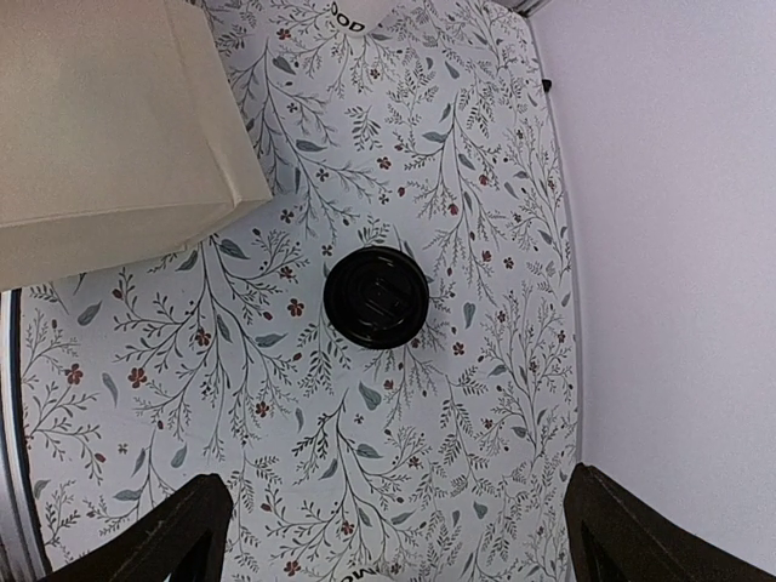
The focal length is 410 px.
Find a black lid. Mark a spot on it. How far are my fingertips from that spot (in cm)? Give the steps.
Where the fingertips would meet: pixel (395, 499), depth ≈ 9.3 cm
Black lid: pixel (376, 291), depth ≈ 36.0 cm
Forward = object depth - fingertip depth = 36.0 - 9.3 = 26.7 cm
Right of the fingertips ≈ -1.3 cm
Down from the fingertips ≈ -4.9 cm
Straight-line distance = √(forward² + right² + down²) = √(26.7² + (-1.3)² + (-4.9)²) = 27.2 cm
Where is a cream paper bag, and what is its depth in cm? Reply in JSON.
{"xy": [127, 158], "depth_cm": 20.7}
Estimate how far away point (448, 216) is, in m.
0.499
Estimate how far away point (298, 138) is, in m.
0.422
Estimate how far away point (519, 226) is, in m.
0.556
